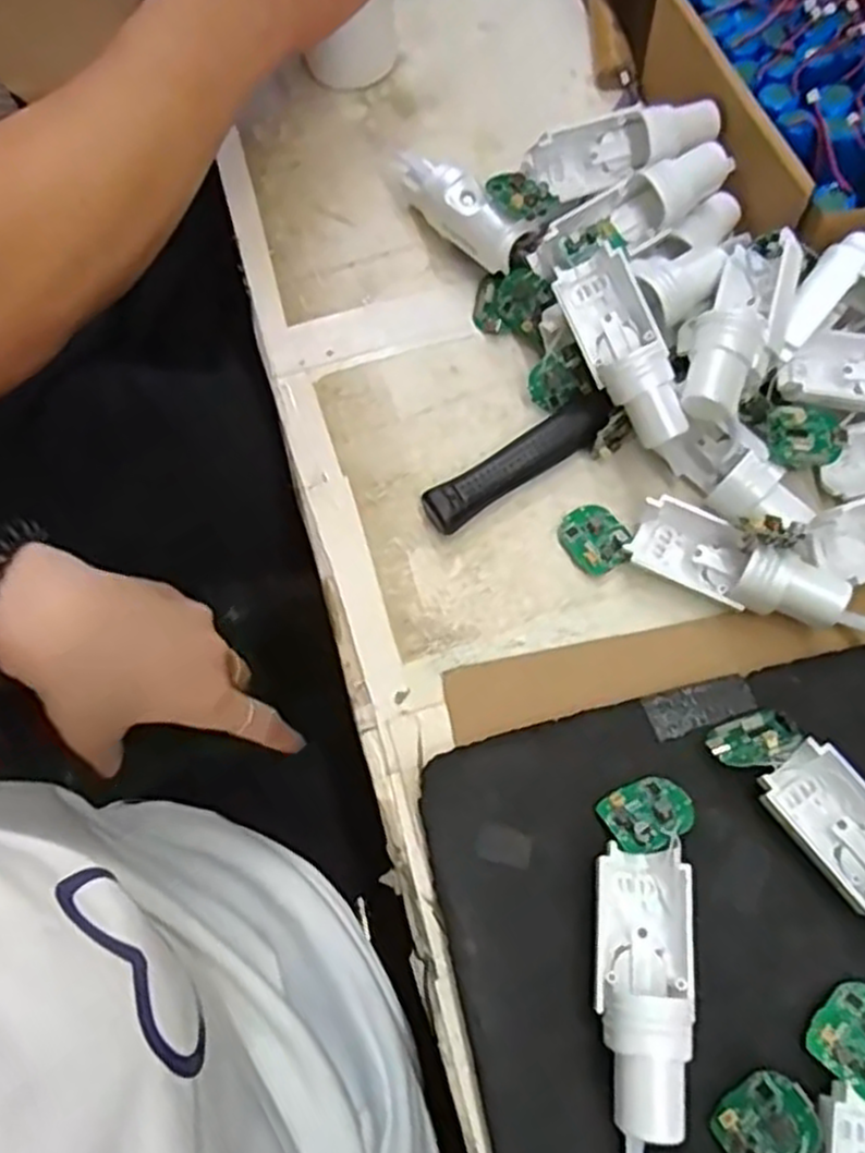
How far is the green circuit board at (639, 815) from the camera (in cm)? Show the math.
Edge pixels: (610, 838), (685, 791)
Real size ≈ 3.5 cm
Apparent size = √((685 - 610)² + (838 - 791)²) = 89 px
Focal length ≈ 830 px
Distance = focal length × real size / apparent size = 830 × 3.5 / 89 = 32.6 cm
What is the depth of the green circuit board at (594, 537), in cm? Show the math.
Edge pixels: (573, 509), (614, 568)
Real size ≈ 3.4 cm
Apparent size = √((614 - 573)² + (568 - 509)²) = 72 px
Distance = focal length × real size / apparent size = 830 × 3.4 / 72 = 39.2 cm
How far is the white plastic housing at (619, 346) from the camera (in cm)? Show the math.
Edge pixels: (583, 261), (667, 443)
Real size ≈ 9.2 cm
Apparent size = √((667 - 583)² + (443 - 261)²) = 200 px
Distance = focal length × real size / apparent size = 830 × 9.2 / 200 = 38.2 cm
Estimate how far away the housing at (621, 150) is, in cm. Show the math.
Edge pixels: (527, 177), (720, 114)
Real size ≈ 10.6 cm
Apparent size = √((720 - 527)² + (177 - 114)²) = 203 px
Distance = focal length × real size / apparent size = 830 × 10.6 / 203 = 43.3 cm
